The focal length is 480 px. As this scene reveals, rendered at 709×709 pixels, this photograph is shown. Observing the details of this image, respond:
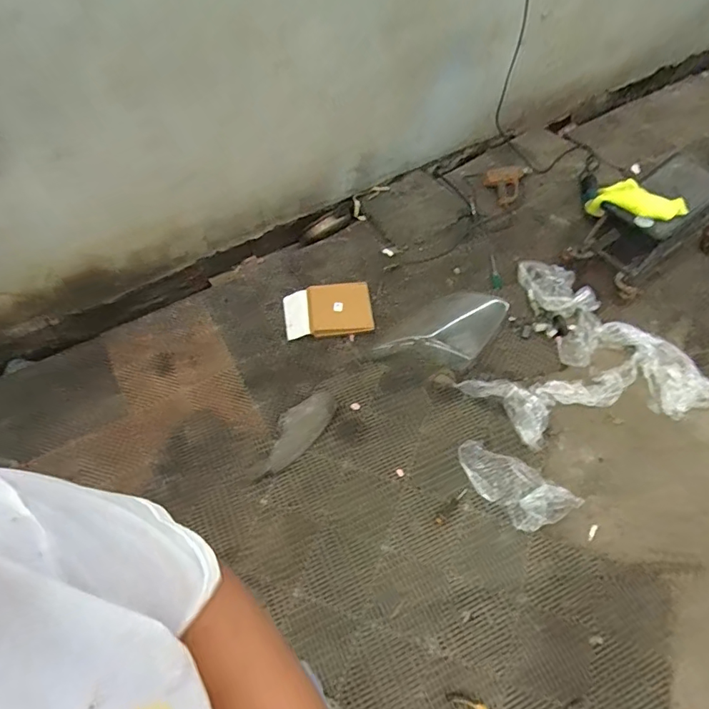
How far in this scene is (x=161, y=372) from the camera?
1766 millimetres

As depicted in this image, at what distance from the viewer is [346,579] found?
1.393m

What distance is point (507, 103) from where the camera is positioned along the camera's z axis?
2.197 m

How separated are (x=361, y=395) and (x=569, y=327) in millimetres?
824

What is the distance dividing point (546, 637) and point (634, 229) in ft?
4.608

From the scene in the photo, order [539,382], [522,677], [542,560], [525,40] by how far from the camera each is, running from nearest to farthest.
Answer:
[522,677] < [542,560] < [539,382] < [525,40]

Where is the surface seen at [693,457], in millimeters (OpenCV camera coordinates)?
(1116, 340, 1580)

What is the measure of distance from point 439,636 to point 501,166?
199.6 cm

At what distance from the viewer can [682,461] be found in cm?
157.7

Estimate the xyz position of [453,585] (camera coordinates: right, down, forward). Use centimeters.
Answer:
(28.5, 66.6, 138.3)

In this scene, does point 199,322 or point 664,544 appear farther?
point 199,322

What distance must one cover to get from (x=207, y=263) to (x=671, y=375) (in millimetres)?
1856

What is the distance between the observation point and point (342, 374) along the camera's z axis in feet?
5.742

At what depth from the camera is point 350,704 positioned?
1230 millimetres

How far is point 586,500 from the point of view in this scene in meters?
1.510

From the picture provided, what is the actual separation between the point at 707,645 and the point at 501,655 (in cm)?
55.5

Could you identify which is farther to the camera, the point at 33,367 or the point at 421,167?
the point at 421,167

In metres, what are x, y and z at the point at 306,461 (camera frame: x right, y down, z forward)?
(-0.156, 0.345, 1.549)

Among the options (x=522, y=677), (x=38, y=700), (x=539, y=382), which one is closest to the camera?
(x=38, y=700)

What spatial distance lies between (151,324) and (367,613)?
1.283m

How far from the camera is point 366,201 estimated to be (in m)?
2.217

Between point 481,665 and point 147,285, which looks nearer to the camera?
point 481,665

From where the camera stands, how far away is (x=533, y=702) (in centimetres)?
122.8
